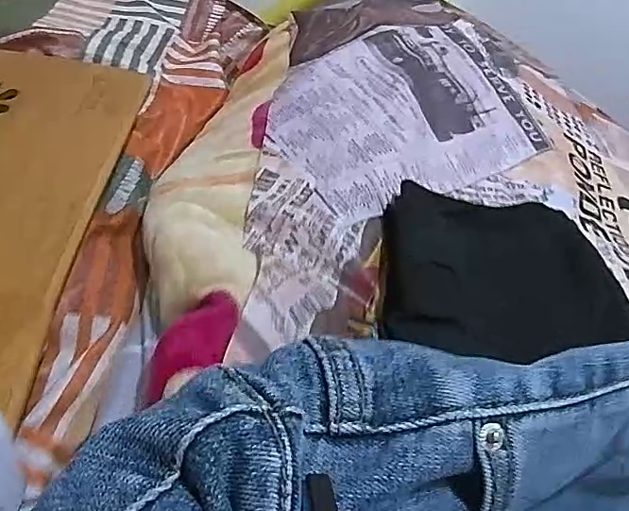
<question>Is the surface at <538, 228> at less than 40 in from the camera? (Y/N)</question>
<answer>Y</answer>
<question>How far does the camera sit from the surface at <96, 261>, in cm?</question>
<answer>The surface at <96, 261> sits 46.5 cm from the camera.</answer>
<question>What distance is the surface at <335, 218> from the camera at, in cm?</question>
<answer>Measured from the camera, the surface at <335, 218> is 48.9 cm away.</answer>
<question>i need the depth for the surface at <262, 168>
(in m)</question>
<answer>From where the picture was taken, the surface at <262, 168> is about 0.536 m away.</answer>
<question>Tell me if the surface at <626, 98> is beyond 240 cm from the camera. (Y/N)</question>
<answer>N</answer>
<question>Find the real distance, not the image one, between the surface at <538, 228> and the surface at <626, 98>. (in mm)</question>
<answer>In the real scene, the surface at <538, 228> and the surface at <626, 98> are separated by 1336 mm, point to point.</answer>
